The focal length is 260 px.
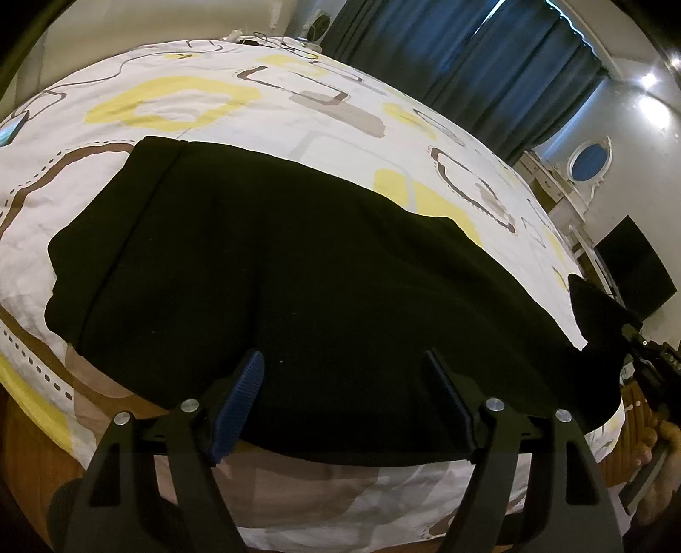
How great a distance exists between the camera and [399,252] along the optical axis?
0.176 m

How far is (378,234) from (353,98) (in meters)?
0.548

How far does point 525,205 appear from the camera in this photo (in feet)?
2.663

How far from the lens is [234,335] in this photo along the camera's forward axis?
0.345ft

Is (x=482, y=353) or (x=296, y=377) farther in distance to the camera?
(x=482, y=353)

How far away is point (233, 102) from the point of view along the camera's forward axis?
0.901 feet

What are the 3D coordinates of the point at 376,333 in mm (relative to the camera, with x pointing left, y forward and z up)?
(-17, 133, -26)

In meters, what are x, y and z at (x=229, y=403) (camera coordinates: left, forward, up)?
(0.035, 0.069, -0.037)

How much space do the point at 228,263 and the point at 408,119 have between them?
28.59 inches

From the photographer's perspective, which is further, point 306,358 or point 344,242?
point 344,242

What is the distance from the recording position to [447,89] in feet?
7.000

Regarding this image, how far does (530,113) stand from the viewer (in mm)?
2008

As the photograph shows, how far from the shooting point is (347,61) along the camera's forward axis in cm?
206.4

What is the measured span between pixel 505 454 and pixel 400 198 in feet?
0.942

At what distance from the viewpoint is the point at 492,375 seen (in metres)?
0.155

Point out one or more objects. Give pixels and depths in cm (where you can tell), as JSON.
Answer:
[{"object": "black pants", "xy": [298, 277], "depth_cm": 13.3}, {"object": "oval mirror", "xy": [590, 162]}, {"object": "patterned bed sheet", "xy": [179, 106], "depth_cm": 22.0}, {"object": "dark screen", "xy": [634, 272]}]

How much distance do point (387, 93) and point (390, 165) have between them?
0.779 m
